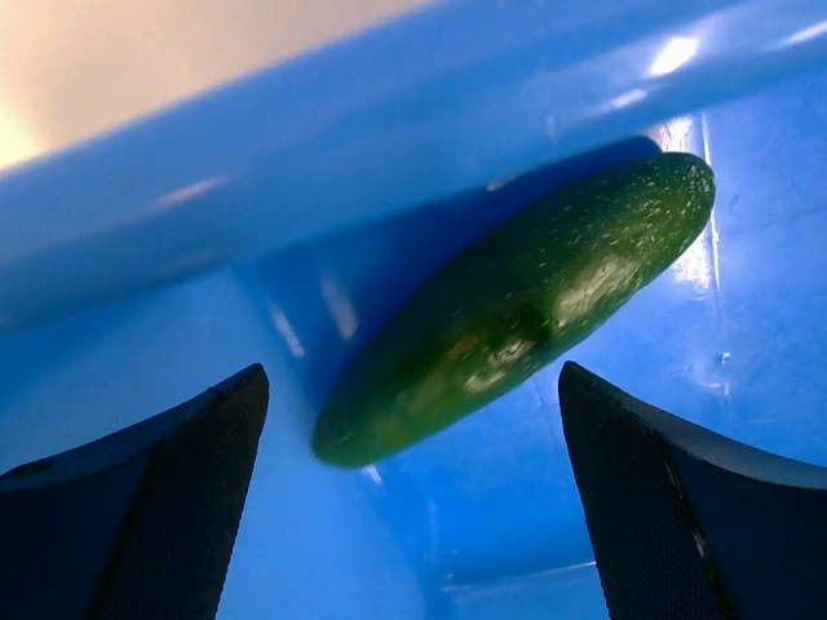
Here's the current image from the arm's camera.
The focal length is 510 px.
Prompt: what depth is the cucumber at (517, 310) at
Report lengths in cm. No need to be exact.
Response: Maybe 15 centimeters.

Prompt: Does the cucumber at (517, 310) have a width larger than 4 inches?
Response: no

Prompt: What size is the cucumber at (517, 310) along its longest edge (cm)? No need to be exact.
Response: Roughly 16 centimeters at its longest.

